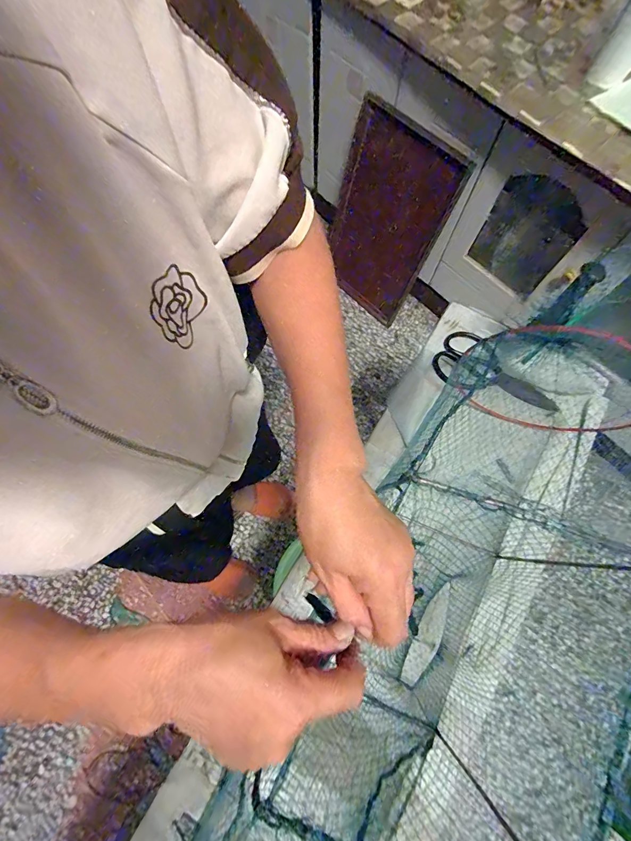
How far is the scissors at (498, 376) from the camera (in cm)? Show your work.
Opposite edges: (432, 367), (556, 403)
True size parallel to the image plane: about 21.3 cm
Size in pixels = sqrt((556 - 432)^2 + (403 - 367)^2) = 129 px
Focal length: about 370 px
Distance from the camera = focal length * true size / size in pixels = 370 * 21.3 / 129 = 61.1 cm
